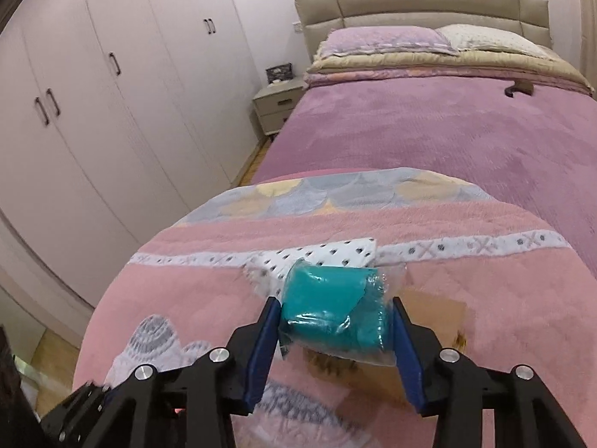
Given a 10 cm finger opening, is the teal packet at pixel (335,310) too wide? No.
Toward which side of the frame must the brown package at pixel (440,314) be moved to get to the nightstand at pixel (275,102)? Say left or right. Left.
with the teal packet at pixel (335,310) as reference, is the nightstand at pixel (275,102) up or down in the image Up.
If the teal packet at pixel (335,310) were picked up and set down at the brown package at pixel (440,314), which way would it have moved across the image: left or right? Right.
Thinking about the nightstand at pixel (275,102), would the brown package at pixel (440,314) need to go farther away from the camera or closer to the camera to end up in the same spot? Farther.
